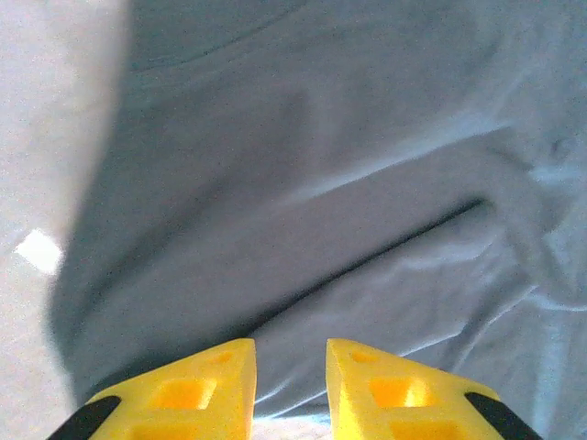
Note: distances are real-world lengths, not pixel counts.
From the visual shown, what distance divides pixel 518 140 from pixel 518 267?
0.308 feet

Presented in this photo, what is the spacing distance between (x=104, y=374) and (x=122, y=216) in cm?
7.3

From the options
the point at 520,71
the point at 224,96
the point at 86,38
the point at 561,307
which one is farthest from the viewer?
the point at 561,307

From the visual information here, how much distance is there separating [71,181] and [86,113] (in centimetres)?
2.3

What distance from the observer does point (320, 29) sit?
131mm

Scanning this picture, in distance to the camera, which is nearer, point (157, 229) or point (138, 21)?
point (138, 21)

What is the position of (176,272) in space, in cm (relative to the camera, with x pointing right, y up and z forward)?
(-4.6, -2.1, 14.7)

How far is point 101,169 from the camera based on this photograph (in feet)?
0.398

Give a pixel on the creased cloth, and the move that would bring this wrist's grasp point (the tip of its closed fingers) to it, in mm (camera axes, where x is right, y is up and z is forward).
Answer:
(321, 182), offset (14, 52, 64)

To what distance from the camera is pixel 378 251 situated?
0.186 metres

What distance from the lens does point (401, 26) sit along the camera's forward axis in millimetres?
143

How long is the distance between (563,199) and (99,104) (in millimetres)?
269

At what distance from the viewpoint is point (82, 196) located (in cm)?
12.2

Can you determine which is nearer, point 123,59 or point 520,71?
point 123,59

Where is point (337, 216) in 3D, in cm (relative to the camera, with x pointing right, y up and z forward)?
(2.3, 0.2, 16.7)

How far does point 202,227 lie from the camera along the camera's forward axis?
14.4 centimetres

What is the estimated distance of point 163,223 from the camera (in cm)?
13.7

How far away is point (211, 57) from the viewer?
12.1 cm
